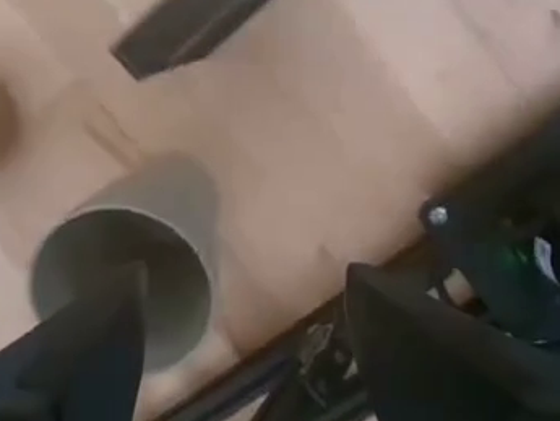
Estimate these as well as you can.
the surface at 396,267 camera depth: 33.0 centimetres
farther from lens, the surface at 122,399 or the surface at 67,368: the surface at 122,399
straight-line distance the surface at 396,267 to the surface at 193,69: 16.7 centimetres
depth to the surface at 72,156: 31.4 centimetres
